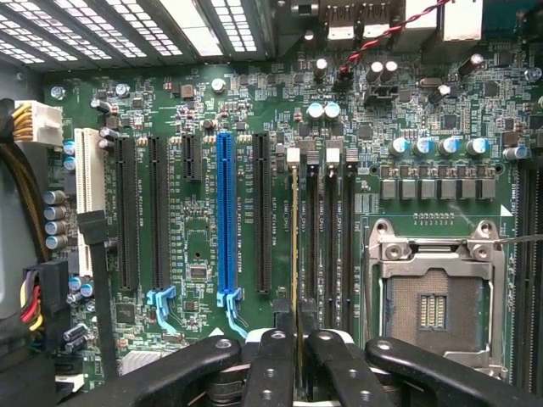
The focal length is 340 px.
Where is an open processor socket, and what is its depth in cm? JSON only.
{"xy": [433, 297], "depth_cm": 18.5}
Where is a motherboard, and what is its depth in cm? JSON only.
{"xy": [339, 153], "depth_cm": 18.2}
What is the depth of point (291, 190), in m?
0.190
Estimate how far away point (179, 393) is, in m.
0.084
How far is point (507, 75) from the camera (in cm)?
17.9
